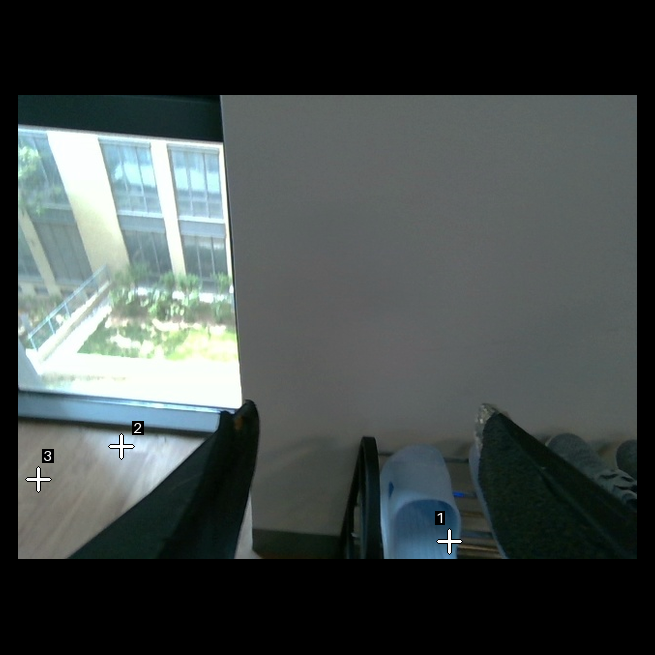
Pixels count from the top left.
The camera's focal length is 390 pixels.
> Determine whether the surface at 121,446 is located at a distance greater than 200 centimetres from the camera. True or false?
False
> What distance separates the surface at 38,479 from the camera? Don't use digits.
One hundred three centimetres
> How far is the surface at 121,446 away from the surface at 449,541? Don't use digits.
One hundred centimetres
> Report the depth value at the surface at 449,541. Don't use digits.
Fifty-one centimetres
